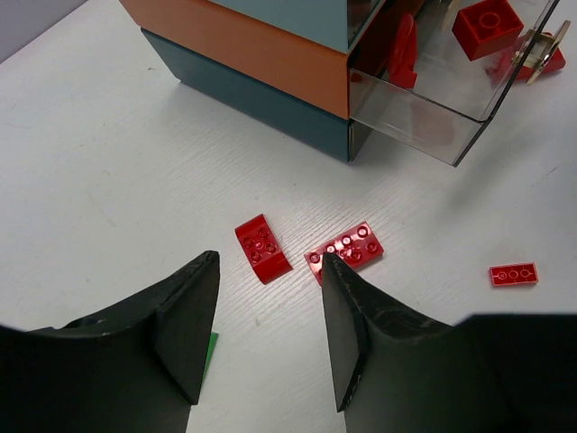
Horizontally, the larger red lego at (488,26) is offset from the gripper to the right.
